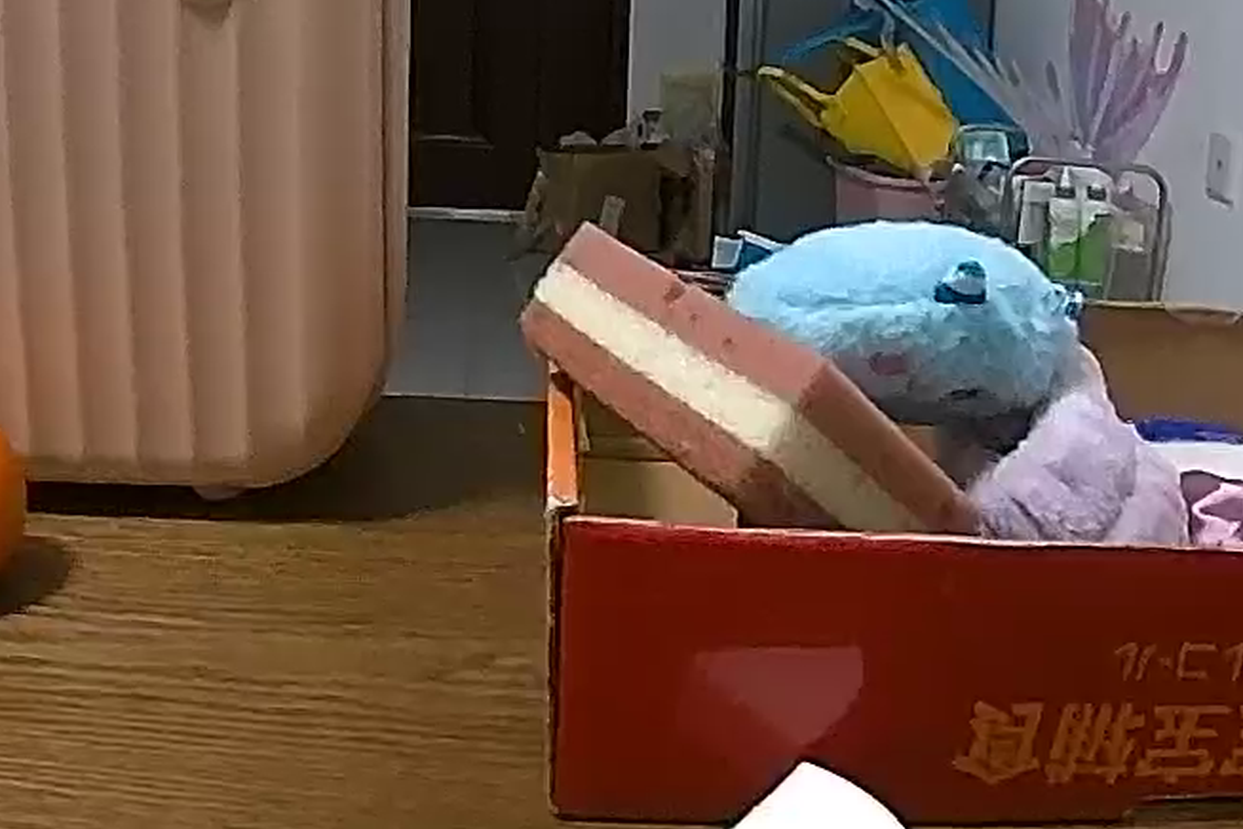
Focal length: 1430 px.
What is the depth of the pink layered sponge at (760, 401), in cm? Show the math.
Physical span ~ 3.4 cm
Endpoints: (698, 479), (804, 347)
Apparent span = sqrt((804 - 698)**2 + (479 - 347)**2) = 169 px
Distance = focal length * physical span / apparent span = 1430 * 3.4 / 169 = 28.8 cm
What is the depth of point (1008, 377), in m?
0.318
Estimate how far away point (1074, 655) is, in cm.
27.8
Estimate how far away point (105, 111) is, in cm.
39.9
